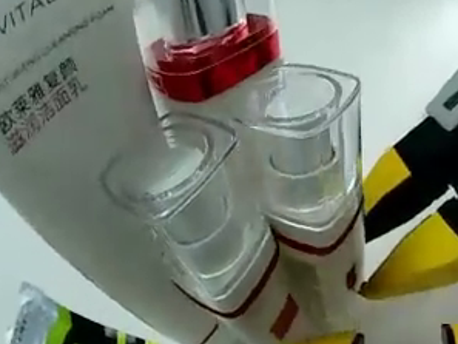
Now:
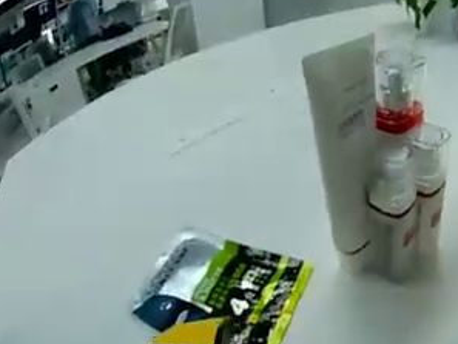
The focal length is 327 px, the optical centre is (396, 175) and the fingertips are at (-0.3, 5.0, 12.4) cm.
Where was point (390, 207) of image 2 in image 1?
[207, 299]
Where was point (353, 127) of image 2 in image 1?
[43, 111]
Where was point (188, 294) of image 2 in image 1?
out of view
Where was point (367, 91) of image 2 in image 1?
[91, 5]
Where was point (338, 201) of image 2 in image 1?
[118, 278]
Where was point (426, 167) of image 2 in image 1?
[302, 183]
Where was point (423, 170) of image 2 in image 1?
[295, 193]
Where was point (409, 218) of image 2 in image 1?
[269, 298]
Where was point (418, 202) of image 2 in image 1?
[294, 263]
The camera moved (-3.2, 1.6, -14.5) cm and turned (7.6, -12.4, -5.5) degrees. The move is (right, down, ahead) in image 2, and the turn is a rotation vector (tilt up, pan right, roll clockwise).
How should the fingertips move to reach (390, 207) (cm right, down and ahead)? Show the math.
Match in image 1: (207, 299)
Lens distortion: too large to triangulate
Estimated depth: about 21.7 cm
Right of the camera = (x - centre x) * depth / focal length = (390 - 396) * 21.7 / 327 = -0.4 cm
Down from the camera = (y - centre y) * depth / focal length = (207 - 175) * 21.7 / 327 = 2.1 cm
Offset = (right, down, depth) - fingertips = (-0.4, 2.1, 21.7) - (-0.3, 5.0, 12.4) = (-0.1, -2.9, 9.3) cm
Between the fingers? no
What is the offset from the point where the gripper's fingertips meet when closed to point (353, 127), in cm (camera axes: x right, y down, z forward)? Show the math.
Match in image 1: (43, 111)
Lens distortion: too large to triangulate
Estimated depth: about 19.6 cm
Right of the camera = (x - centre x) * depth / focal length = (353 - 396) * 19.6 / 327 = -2.6 cm
Down from the camera = (y - centre y) * depth / focal length = (127 - 175) * 19.6 / 327 = -2.9 cm
Offset = (right, down, depth) - fingertips = (-2.6, -2.9, 19.6) - (-0.3, 5.0, 12.4) = (-2.3, -7.9, 7.2) cm
Between the fingers? no
